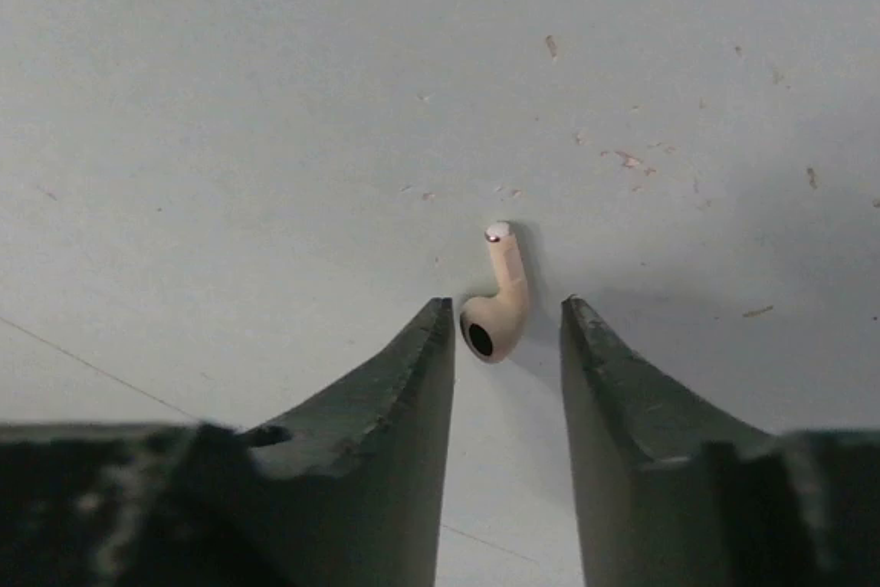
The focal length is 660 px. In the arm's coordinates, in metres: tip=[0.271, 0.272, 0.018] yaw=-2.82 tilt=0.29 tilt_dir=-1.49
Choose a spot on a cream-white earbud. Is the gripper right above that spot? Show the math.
Cream-white earbud: pixel (491, 319)
Spot straight below the gripper: (506, 309)
Gap right in the picture ≈ -0.003 m
Gap up in the picture ≈ 0.000 m
Picture right, in the arm's axes = (cos(yaw), sin(yaw)) = (cos(-2.82), sin(-2.82)) = (-0.949, -0.316)
Picture up, in the arm's axes = (-sin(yaw), cos(yaw)) = (0.316, -0.949)
Move = gap right × picture right + gap up × picture up = -0.003 × (-0.949, -0.316) + 0.000 × (0.316, -0.949) = (0.003, 0.001) m
New position = tip + move = (0.271, 0.272) + (0.003, 0.001) = (0.274, 0.273) m
Length of the move = √(0.003² + 0.001²) = 0.003 m
Lined up (within 0.02 m)? 0.003 < 0.02, so yes
